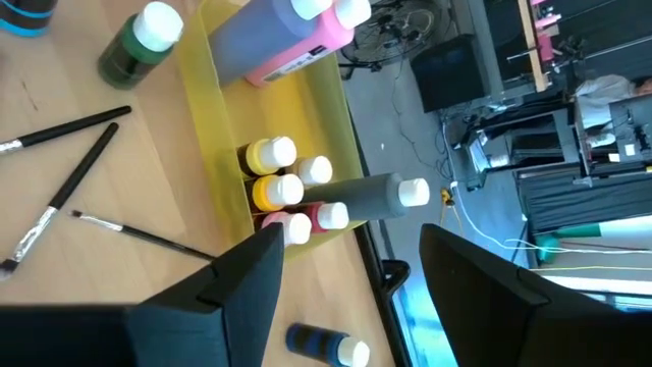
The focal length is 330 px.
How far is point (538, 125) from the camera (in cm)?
298.4
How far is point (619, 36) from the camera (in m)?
3.165
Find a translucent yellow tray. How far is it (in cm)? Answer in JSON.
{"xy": [242, 113], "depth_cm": 38.6}
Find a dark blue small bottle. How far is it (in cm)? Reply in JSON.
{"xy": [327, 346], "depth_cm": 34.9}
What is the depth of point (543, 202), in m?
4.468
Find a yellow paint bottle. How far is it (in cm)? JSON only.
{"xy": [268, 154], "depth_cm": 29.1}
